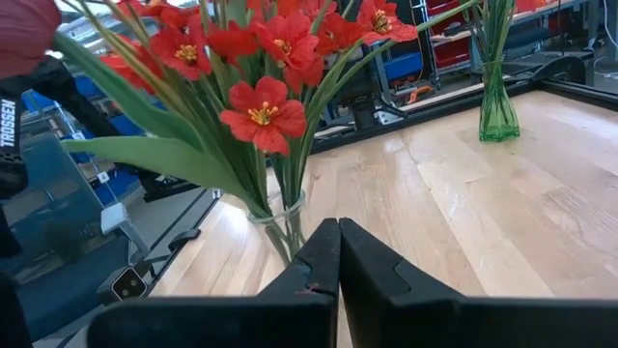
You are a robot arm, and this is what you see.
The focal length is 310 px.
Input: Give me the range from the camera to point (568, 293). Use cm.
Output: 24.5 cm
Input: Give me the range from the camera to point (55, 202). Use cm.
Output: 238.2 cm
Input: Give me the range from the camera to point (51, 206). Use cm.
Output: 236.1 cm
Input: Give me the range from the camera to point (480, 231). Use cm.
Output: 33.8 cm
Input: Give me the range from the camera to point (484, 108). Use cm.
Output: 51.3 cm
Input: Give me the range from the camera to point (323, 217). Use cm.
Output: 48.0 cm
